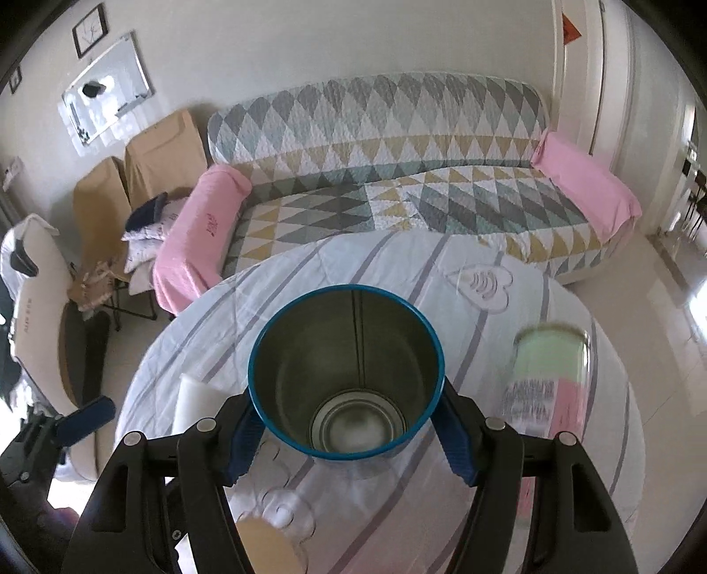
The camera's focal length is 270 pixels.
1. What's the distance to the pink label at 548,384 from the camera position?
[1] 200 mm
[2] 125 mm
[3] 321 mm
2
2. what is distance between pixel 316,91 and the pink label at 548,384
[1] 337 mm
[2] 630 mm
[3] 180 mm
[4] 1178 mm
4
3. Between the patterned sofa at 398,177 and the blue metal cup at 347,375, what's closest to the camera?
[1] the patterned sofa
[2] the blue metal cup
2
